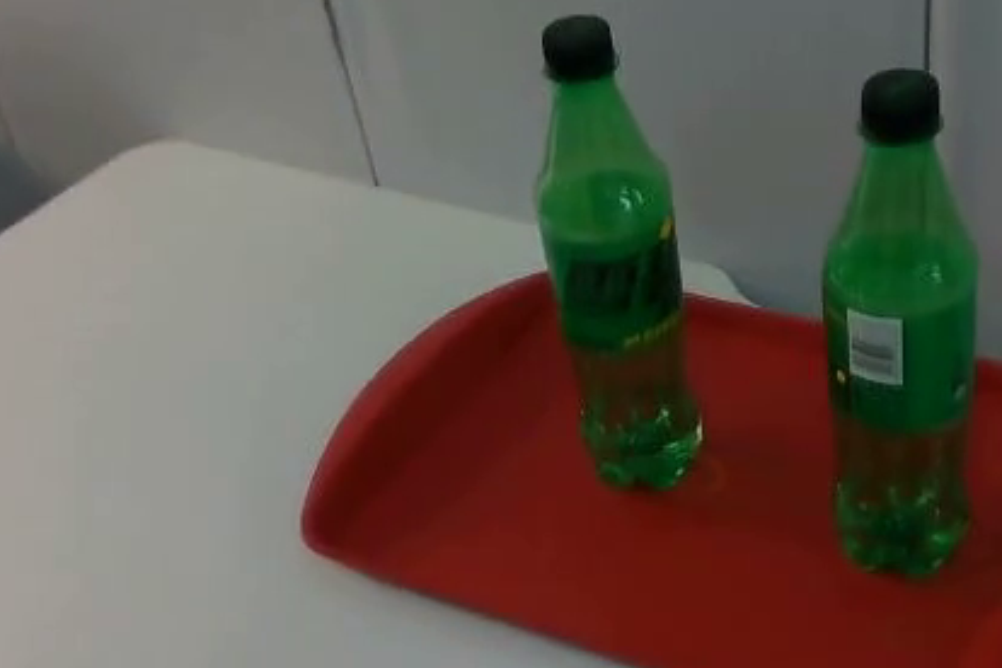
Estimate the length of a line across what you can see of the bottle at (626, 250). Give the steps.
Physical size ≈ 5.9 cm
Endpoints: (547, 262), (676, 244)
Apparent size = √((676 - 547)² + (262 - 244)²) = 130 px
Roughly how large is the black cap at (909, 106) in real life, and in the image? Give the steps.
Physical size ≈ 2.7 cm
Endpoints: (862, 106), (937, 106)
Apparent size = 937 - 862 = 75 px
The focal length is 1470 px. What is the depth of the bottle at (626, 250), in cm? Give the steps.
Depth = focal length · physical size / apparent size = 1470 · 5.9 / 130 = 66.7 cm
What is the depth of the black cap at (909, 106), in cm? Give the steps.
Depth = focal length · physical size / apparent size = 1470 · 2.7 / 75 = 52.9 cm
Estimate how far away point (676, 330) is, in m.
0.701
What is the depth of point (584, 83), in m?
0.613
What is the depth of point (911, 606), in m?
0.671
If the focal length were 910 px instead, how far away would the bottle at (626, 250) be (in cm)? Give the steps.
Depth = focal length · physical size / apparent size = 910 · 5.9 / 130 = 41.3 cm
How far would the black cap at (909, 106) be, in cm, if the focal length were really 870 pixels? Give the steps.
Depth = focal length · physical size / apparent size = 870 · 2.7 / 75 = 31.3 cm
